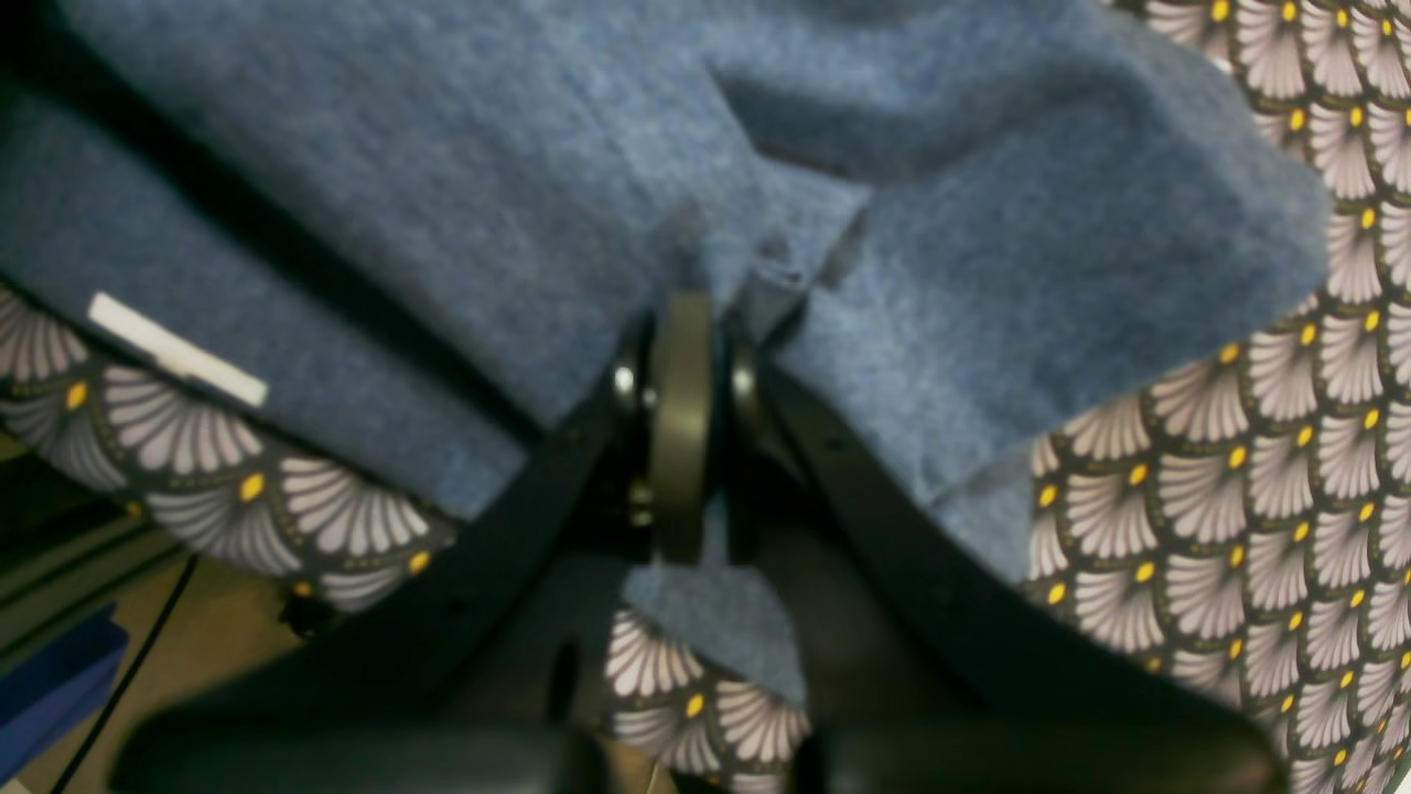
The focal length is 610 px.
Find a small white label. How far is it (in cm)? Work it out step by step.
Position in the image: (183, 360)
Endpoints: (90, 306), (262, 403)
Span in pixels = sqrt((262 - 90)^2 + (403 - 306)^2) = 197 px
True span ≈ 3.9 cm
Distance from the camera = focal length * true span / span in pixels = 610 * 3.9 / 197 = 12.1 cm
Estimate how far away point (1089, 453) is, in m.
0.164
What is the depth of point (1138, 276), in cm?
11.7
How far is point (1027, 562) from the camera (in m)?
0.162
